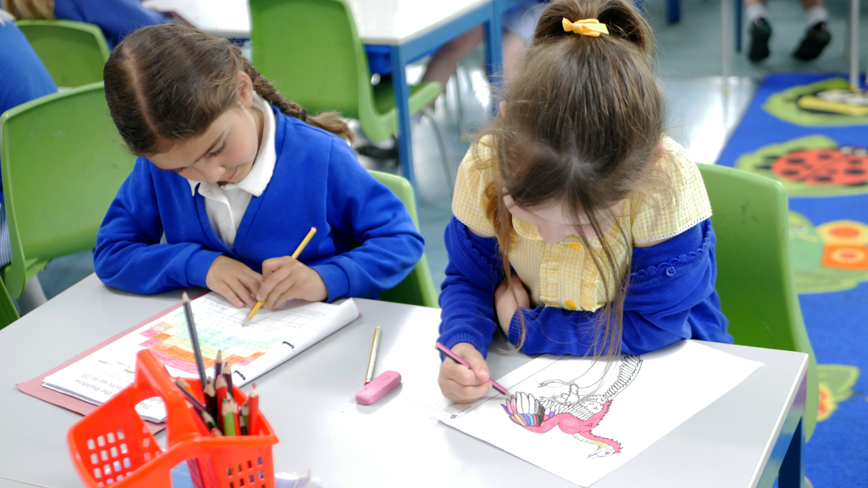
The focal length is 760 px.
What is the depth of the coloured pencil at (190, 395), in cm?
72.7
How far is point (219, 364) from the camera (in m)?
0.72
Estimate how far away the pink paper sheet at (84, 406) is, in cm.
95.3
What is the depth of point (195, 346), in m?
0.70
